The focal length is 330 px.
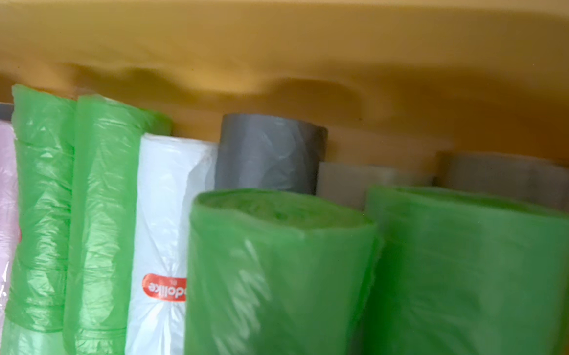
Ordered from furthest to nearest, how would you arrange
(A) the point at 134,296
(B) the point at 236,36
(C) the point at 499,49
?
(A) the point at 134,296
(B) the point at 236,36
(C) the point at 499,49

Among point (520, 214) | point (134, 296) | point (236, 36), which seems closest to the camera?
point (520, 214)

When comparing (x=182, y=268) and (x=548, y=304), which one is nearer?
(x=548, y=304)

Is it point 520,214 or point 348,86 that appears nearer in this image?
point 520,214

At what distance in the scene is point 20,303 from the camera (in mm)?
166

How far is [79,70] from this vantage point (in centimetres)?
19.4

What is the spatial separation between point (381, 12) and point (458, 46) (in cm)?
2.7

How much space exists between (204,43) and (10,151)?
0.440 ft

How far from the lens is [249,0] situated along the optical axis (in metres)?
0.10

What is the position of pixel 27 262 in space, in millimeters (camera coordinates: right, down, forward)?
(-141, 44, 166)

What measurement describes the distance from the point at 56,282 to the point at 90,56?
117mm

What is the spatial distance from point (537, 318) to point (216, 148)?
0.12 m

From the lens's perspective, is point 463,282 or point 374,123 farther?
point 374,123

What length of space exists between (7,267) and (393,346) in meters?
0.21

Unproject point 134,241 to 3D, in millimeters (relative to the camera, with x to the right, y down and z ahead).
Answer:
(-75, 30, 156)

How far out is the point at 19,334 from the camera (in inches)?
6.53

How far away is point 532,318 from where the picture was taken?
0.07 m

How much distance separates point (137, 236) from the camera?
0.14 metres

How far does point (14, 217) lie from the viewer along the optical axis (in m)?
0.18

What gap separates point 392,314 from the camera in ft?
0.27

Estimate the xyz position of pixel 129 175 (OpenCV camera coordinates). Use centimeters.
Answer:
(-7.5, -0.1, 15.3)

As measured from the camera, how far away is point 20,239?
6.61 inches
